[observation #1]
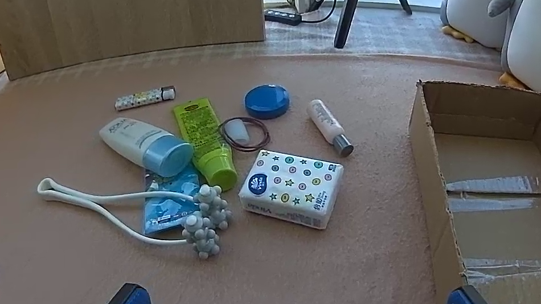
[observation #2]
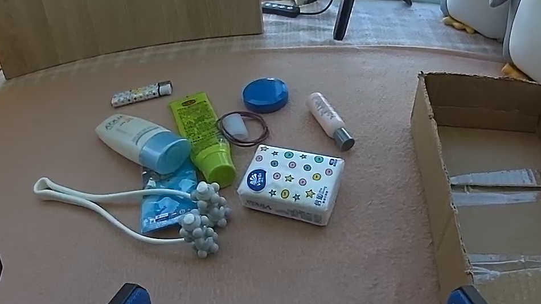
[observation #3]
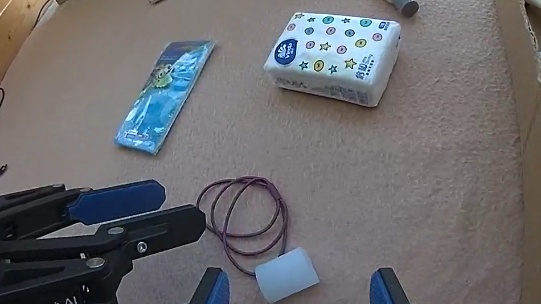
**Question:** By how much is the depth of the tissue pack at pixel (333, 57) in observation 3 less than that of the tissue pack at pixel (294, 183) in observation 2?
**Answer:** 81 millimetres

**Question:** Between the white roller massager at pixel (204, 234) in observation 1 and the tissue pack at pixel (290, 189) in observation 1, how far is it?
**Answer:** 77 millimetres

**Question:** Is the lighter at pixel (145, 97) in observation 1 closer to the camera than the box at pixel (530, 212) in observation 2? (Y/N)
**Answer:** N

